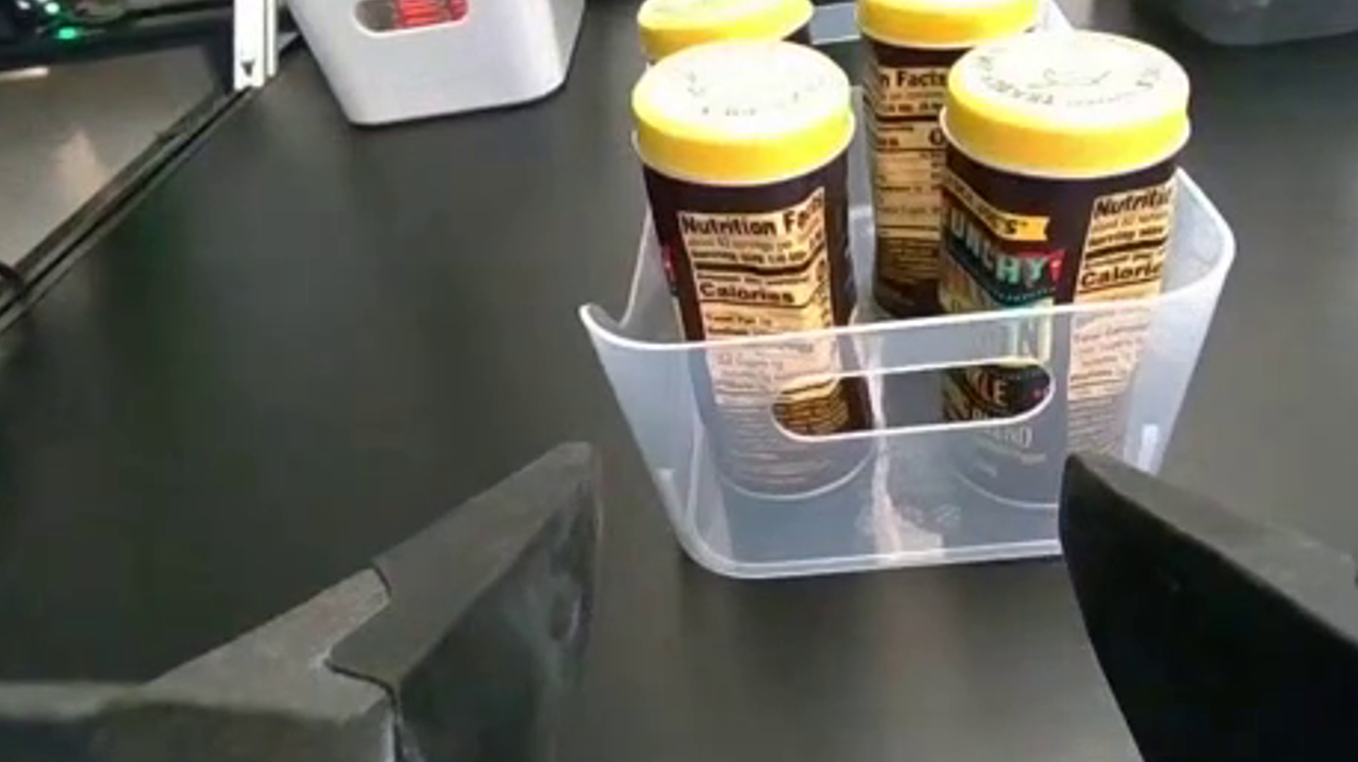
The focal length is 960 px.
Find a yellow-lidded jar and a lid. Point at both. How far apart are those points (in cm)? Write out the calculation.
Yellow-lidded jar: pixel (739, 1), depth ≈ 27.3 cm
Lid: pixel (739, 105), depth ≈ 21.4 cm
Offset in the image plane ≈ 4.3 cm
Depth offset = 27.3 - 21.4 = 5.9 cm
Straight-line distance = √(offset in the image plane² + depth offset²) = √(4.3² + 5.9²) = 7.3 cm
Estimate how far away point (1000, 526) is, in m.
0.251
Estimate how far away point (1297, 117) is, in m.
0.432
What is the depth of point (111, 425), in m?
0.367
